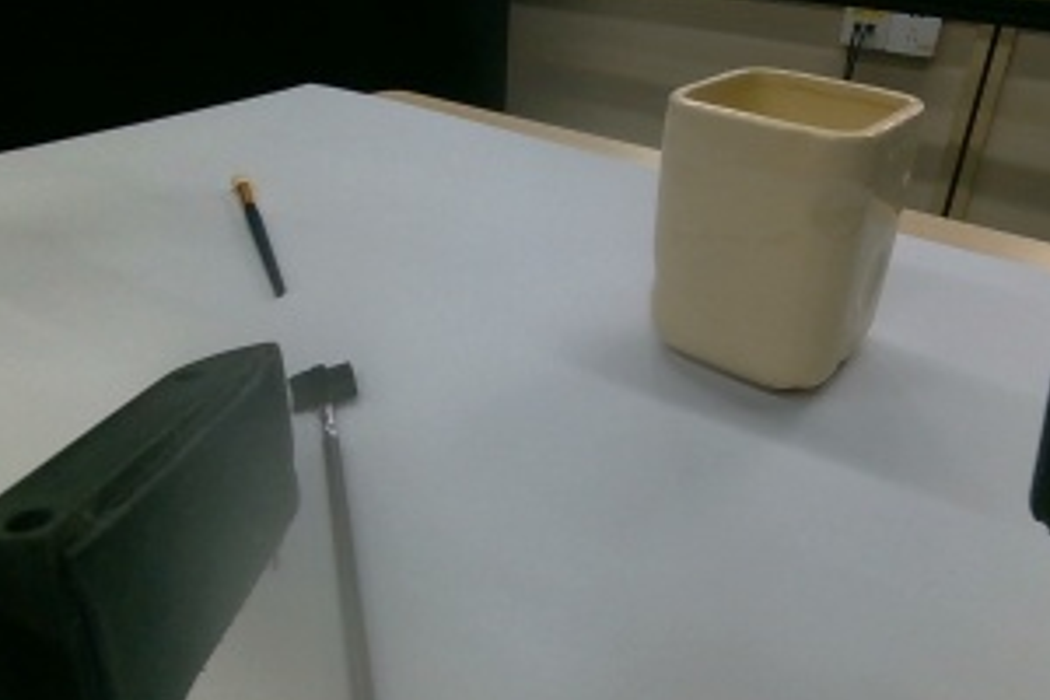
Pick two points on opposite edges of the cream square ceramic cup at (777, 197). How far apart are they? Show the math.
Real size ≈ 13.2 cm
Endpoints: (742, 375), (801, 76)
Size in the image = √((801 − 742)² + (375 − 76)²) = 305 px
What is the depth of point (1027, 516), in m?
0.253
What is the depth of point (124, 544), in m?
0.057
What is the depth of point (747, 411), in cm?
30.0
